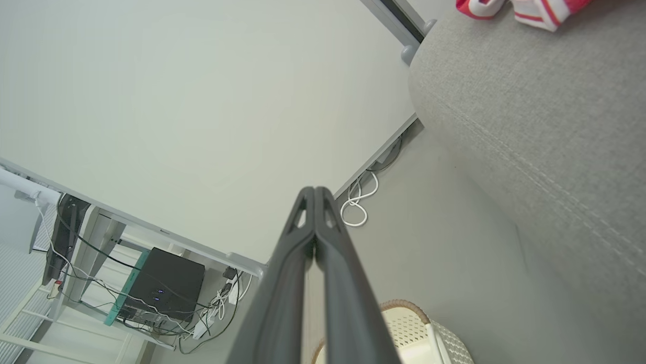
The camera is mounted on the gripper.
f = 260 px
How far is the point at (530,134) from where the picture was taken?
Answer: Maybe 18.8 centimeters.
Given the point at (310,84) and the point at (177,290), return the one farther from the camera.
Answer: That's the point at (177,290).
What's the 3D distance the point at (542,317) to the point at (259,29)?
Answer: Straight line: 79.4 centimeters.
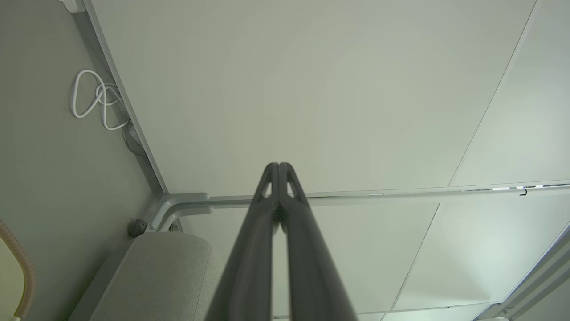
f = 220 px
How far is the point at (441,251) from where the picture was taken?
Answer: Maybe 113.1 centimeters.
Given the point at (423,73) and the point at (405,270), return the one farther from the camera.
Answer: That's the point at (405,270).
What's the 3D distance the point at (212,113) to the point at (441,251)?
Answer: Straight line: 131.7 centimeters.
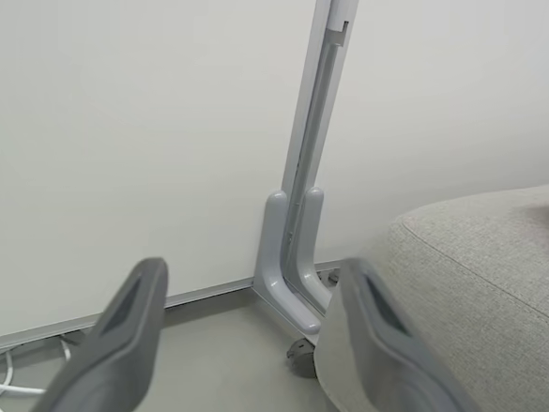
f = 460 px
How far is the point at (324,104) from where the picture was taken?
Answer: Maybe 72.9 centimeters.
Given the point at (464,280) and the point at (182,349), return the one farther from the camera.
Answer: That's the point at (182,349).
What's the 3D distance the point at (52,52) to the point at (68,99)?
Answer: Straight line: 5.2 centimeters.
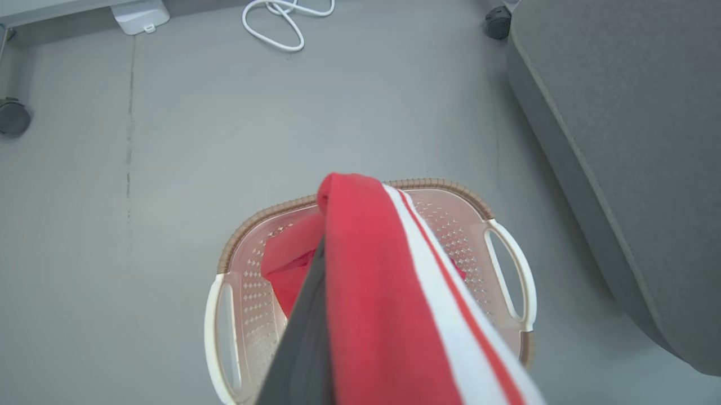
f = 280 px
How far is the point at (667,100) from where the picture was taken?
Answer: Maybe 26.1 centimeters.
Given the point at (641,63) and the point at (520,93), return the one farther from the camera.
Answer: That's the point at (520,93).
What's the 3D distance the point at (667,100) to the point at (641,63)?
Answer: Straight line: 4.7 centimeters.
